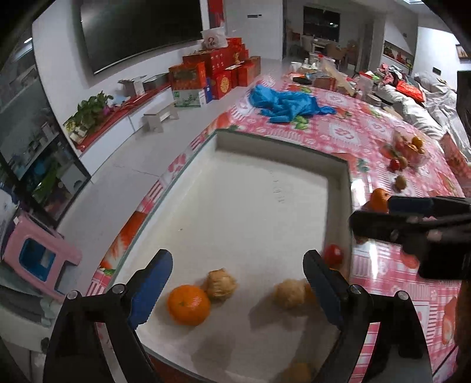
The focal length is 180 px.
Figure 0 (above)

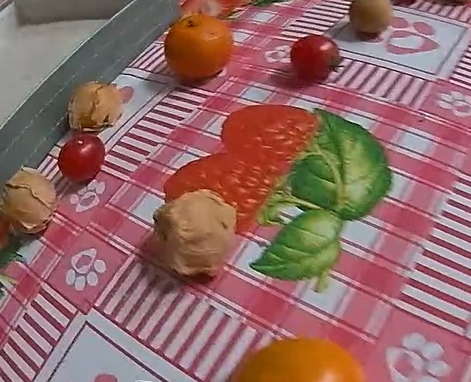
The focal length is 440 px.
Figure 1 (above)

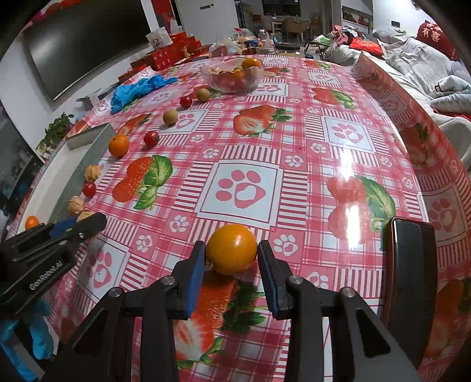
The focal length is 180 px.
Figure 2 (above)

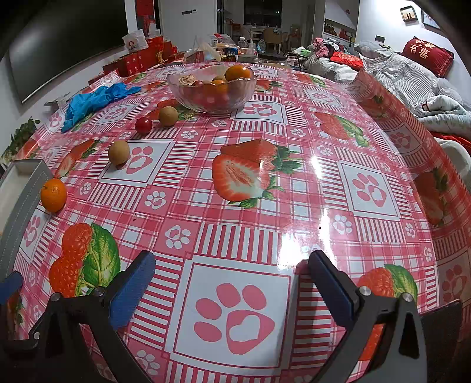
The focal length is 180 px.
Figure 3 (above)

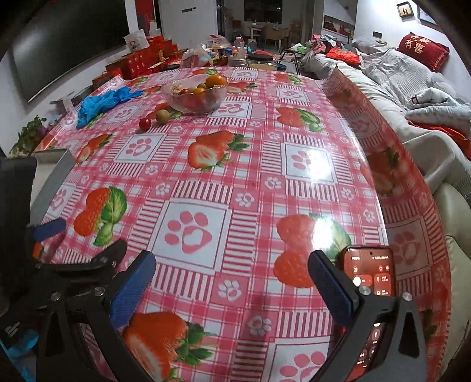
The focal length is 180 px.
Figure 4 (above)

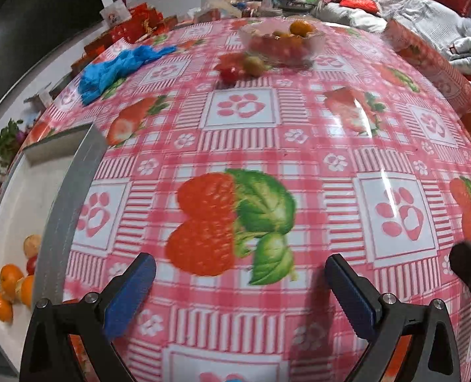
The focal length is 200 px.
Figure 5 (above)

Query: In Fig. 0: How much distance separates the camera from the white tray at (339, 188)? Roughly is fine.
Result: 9in
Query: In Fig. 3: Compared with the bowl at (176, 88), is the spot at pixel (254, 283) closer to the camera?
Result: Yes
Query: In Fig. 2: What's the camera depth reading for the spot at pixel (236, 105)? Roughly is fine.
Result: 11in
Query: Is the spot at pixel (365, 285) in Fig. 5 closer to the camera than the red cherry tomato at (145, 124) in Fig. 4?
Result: Yes
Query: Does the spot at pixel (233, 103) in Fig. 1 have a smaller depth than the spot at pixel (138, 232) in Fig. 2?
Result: No
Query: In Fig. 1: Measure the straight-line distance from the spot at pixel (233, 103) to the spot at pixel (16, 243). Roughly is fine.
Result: 5in
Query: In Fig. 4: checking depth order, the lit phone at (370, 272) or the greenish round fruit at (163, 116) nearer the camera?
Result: The lit phone
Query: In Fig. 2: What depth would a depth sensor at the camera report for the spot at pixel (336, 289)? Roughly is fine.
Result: 4in
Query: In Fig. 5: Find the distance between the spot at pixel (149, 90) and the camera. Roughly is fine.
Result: 10in
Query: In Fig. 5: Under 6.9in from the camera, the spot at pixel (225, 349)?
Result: Yes
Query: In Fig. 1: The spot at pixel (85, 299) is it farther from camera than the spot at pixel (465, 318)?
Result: Yes
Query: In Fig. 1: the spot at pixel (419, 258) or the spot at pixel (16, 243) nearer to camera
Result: The spot at pixel (419, 258)
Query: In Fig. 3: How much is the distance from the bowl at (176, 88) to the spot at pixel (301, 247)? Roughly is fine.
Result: 9in
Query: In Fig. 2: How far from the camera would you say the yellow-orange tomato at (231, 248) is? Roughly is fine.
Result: 4in
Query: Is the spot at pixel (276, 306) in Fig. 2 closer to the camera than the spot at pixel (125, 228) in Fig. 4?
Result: Yes
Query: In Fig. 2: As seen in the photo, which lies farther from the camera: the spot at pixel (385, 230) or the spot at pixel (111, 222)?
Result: The spot at pixel (111, 222)
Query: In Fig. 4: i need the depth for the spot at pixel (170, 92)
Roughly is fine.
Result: 11in
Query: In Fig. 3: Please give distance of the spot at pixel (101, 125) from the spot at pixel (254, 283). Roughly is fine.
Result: 13in
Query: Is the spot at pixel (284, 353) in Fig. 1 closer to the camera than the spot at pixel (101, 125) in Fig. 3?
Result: Yes
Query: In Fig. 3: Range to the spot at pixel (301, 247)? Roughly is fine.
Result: 5in
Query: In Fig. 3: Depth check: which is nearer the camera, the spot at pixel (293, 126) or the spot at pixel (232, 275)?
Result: The spot at pixel (232, 275)
